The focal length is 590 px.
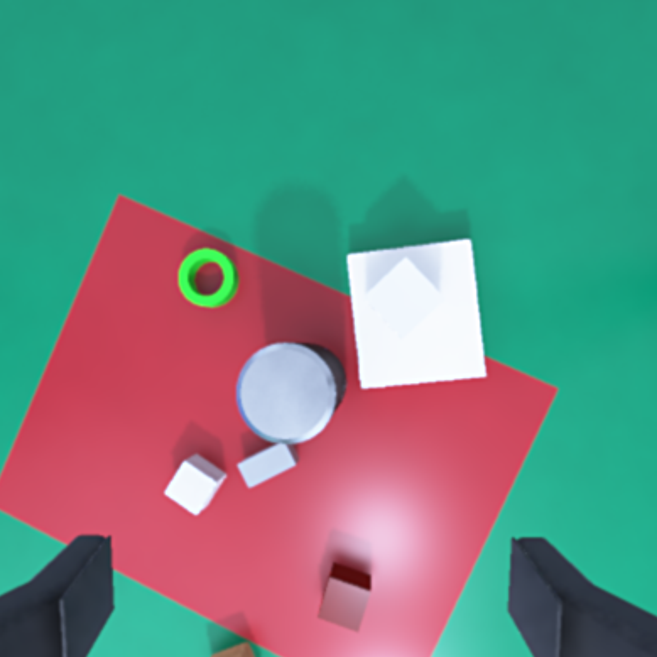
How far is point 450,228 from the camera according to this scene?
495 mm

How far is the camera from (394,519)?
0.493m

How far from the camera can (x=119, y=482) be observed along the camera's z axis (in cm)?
51.6

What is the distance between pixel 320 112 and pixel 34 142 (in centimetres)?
25.9

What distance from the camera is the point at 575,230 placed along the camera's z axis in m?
0.486

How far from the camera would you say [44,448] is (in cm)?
52.3

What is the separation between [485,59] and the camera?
1.628 ft

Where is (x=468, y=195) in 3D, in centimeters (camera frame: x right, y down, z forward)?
(11.5, -11.0, 49.5)

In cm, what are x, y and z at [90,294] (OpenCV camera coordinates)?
(-21.2, -3.0, 52.3)

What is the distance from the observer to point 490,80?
0.496m

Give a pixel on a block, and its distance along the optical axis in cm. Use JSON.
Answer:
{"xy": [267, 463], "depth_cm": 48.1}

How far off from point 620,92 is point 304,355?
0.339 metres

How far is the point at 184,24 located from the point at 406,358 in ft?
1.141

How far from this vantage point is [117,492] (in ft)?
1.693

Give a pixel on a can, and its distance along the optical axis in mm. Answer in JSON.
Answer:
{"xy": [291, 390], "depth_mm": 381}

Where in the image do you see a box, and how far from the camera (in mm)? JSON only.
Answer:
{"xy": [434, 338], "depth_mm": 467}

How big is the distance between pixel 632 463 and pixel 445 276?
0.697 ft
